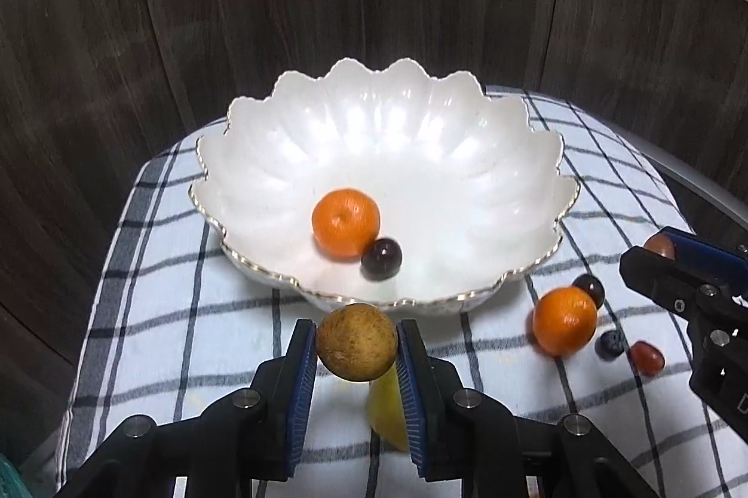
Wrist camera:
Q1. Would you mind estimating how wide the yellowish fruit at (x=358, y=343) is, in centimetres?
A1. 2.4 centimetres.

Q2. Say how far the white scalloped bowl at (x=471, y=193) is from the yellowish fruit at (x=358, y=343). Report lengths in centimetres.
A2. 23.2 centimetres.

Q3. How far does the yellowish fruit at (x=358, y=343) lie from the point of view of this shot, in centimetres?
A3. 10.3 centimetres.

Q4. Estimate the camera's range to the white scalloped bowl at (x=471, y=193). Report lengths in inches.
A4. 11.9 inches.

